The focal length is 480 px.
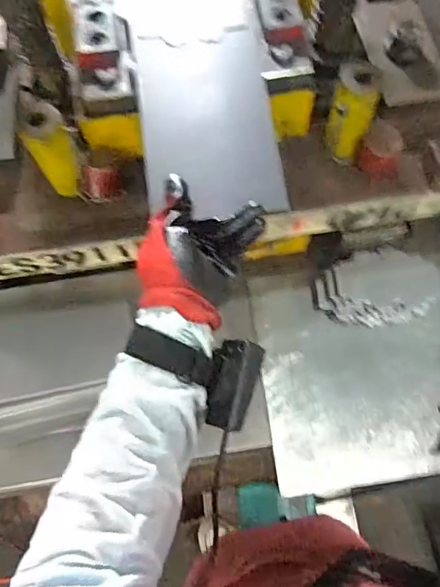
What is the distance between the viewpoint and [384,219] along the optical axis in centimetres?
54.1

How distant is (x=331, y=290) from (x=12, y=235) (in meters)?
0.363

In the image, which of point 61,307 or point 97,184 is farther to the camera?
point 61,307

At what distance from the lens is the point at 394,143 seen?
48.2 centimetres

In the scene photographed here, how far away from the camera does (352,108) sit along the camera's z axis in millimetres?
466

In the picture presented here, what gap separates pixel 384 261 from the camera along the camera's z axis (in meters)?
0.581

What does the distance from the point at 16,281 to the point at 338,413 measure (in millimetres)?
417

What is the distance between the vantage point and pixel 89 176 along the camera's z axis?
0.489 m

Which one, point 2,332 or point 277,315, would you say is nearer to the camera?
point 2,332

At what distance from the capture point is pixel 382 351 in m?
0.583

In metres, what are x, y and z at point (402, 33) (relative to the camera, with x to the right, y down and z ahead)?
(0.205, -0.290, 0.529)

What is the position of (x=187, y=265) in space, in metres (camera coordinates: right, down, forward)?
(-0.025, -0.022, 0.370)

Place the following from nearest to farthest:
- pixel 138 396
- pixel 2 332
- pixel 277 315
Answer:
pixel 138 396, pixel 2 332, pixel 277 315

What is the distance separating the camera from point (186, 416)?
348 millimetres

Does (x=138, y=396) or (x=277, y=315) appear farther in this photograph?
(x=277, y=315)

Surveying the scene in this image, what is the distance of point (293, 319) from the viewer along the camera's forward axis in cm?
59.3

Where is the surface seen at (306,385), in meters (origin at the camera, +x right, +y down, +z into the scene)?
(0.103, 0.109, 0.566)

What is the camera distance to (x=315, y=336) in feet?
1.925

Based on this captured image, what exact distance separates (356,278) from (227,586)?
355 millimetres

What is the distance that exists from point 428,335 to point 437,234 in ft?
0.480

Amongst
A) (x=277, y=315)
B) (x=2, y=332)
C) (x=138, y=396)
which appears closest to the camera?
(x=138, y=396)

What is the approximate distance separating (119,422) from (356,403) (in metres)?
0.327

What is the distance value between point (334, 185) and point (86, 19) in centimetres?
30.2
